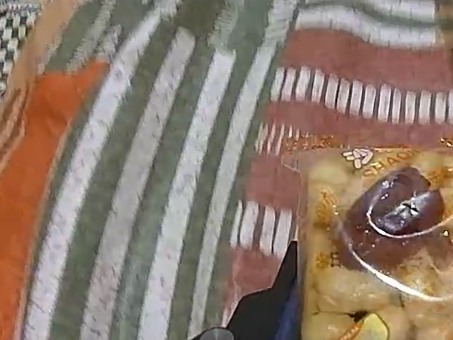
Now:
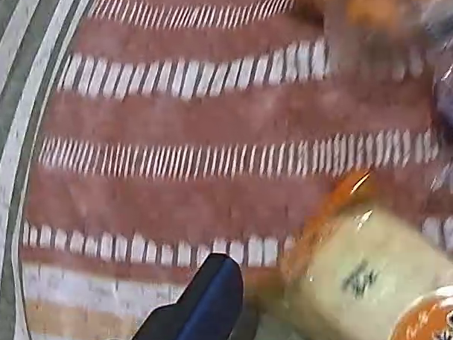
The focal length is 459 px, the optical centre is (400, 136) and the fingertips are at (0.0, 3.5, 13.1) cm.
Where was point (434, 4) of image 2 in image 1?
out of view
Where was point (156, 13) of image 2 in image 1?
[339, 153]
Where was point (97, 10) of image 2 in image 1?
[268, 144]
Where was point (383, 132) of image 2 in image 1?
out of view
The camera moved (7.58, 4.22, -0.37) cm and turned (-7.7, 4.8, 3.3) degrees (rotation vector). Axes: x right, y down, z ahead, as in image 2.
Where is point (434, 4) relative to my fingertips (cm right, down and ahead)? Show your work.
Same point in image 1: out of view, so can't triangulate
Depth ≈ 14.4 cm
Right of the camera ≈ 1.1 cm
Down from the camera ≈ -4.3 cm
From the fingertips = (right, down, depth) - fingertips = (1.1, -4.3, 14.4) - (0.0, 3.5, 13.1) = (1.1, -7.8, 1.3) cm
Is that point where the fingertips would close? no
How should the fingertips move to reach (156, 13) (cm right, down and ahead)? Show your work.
Same point in image 1: (339, 153)
Lens distortion: too large to triangulate
Depth ≈ 19.0 cm
Right of the camera ≈ -11.6 cm
Down from the camera ≈ -5.8 cm
From the fingertips = (right, down, depth) - fingertips = (-11.6, -5.8, 19.0) - (0.0, 3.5, 13.1) = (-11.6, -9.3, 5.9) cm
Is that point where the fingertips would close? no
